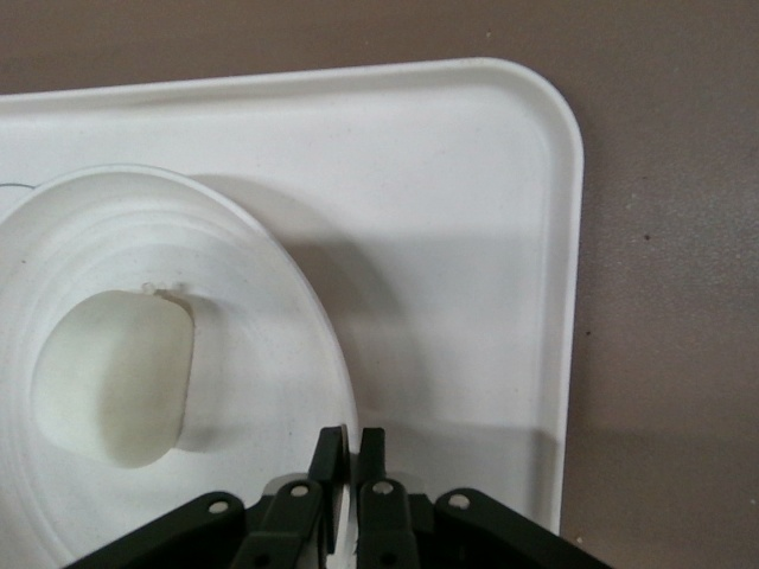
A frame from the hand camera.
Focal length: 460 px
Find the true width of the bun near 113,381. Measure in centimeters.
5.3 cm
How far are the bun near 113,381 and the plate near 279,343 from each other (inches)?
2.3 in
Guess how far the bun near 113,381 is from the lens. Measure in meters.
0.155 m
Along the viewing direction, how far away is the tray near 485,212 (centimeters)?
15.9 cm
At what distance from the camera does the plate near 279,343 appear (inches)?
7.1 in
